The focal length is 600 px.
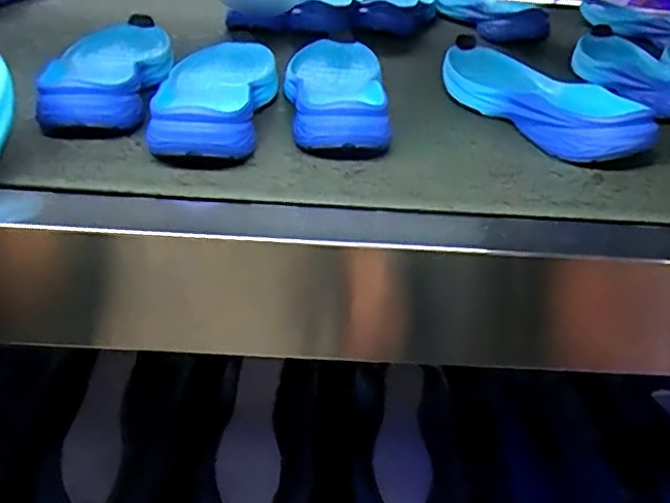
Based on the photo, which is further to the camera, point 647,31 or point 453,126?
point 647,31

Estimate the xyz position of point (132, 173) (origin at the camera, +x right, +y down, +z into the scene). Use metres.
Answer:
(-0.136, -0.052, 0.406)

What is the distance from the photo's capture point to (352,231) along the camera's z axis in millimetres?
369

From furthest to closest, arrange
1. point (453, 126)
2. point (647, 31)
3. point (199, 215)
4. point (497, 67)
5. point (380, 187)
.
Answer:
point (647, 31)
point (497, 67)
point (453, 126)
point (380, 187)
point (199, 215)

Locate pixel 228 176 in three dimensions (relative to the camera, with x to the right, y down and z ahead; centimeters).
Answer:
(-7.3, -5.2, 41.9)

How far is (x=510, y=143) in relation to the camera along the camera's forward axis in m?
0.508

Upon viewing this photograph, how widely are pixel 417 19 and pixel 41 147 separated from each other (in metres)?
0.511

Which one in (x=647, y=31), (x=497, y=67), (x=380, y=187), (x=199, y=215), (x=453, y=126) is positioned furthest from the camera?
(x=647, y=31)

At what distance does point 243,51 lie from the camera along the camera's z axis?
56.8 centimetres

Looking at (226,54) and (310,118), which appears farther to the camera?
(226,54)

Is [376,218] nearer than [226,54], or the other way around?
[376,218]

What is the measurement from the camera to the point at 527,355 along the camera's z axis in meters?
0.822

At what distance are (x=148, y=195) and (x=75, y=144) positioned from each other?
88 mm

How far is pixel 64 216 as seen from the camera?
34.9cm

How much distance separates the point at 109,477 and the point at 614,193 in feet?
1.919

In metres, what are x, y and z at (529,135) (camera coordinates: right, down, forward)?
(0.164, -0.097, 0.509)

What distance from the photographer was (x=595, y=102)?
1.693 feet

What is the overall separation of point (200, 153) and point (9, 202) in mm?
121

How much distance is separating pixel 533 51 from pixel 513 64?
0.195 m

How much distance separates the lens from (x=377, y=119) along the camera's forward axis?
0.444 meters

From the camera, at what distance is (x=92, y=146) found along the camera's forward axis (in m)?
0.427

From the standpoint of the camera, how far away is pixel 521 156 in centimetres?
48.7

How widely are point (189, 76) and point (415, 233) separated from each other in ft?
0.857
